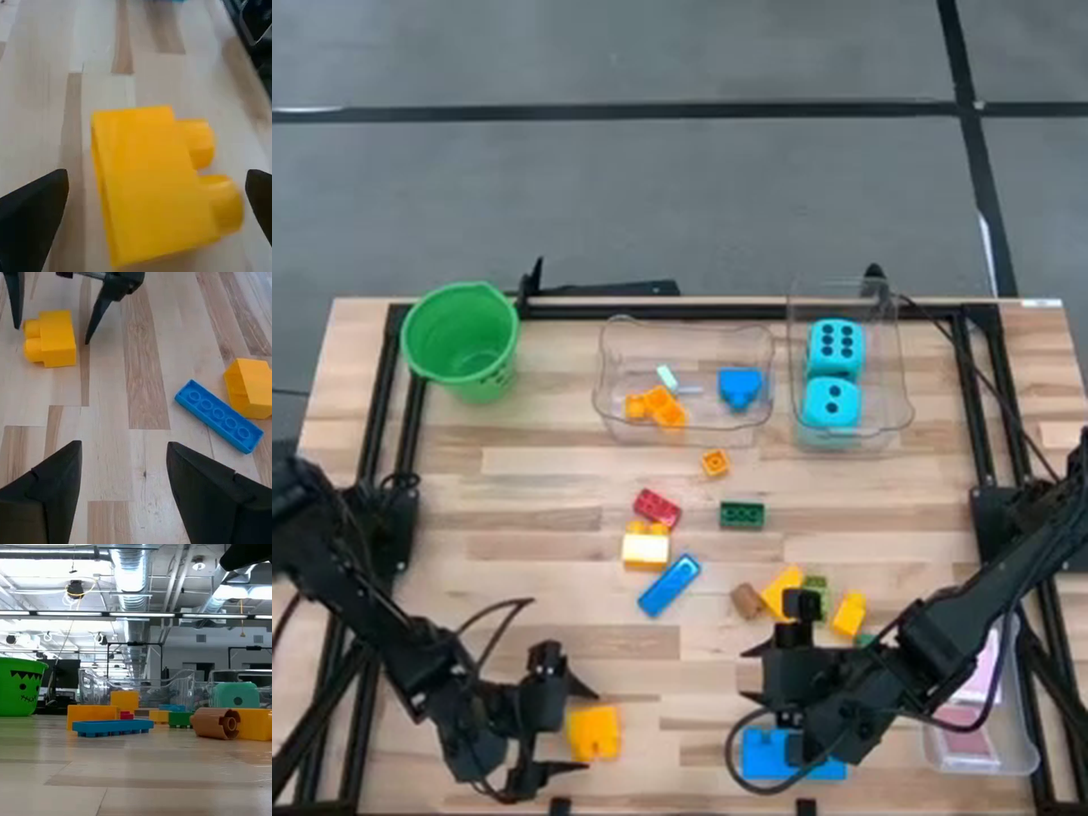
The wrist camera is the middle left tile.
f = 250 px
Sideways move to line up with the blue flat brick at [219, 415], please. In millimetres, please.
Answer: right: 120 millimetres
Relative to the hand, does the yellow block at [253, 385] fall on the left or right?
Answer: right
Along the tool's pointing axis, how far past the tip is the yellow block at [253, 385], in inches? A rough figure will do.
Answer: 7 inches
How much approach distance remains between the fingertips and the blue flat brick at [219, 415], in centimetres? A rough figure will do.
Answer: 16 centimetres
